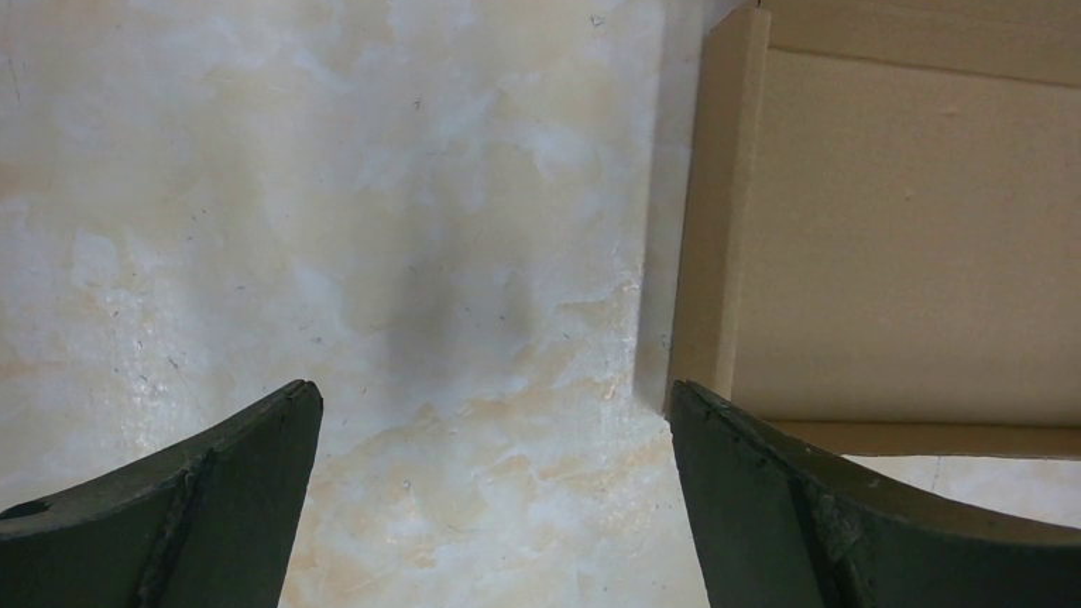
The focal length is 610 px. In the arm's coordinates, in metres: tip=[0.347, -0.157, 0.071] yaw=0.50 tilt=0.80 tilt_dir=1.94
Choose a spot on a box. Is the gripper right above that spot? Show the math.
Box: at (879, 311)
Spot straight below the gripper: (470, 364)
Offset right in the image ≈ 0.152 m
Offset up in the image ≈ 0.017 m
Image right, in the arm's axes = (cos(yaw), sin(yaw)) = (cos(0.50), sin(0.50)) = (0.878, 0.479)
Image up, in the arm's axes = (-sin(yaw), cos(yaw)) = (-0.479, 0.878)
Move = offset right × image right + offset up × image up = 0.152 × (0.878, 0.479) + 0.017 × (-0.479, 0.878) = (0.125, 0.088) m
Target = tip + move = (0.347, -0.157) + (0.125, 0.088) = (0.472, -0.069) m
Distance to move = √(0.125² + 0.088²) = 0.153 m
Lined up (within 0.02 m)? 0.153 ≥ 0.02, so no
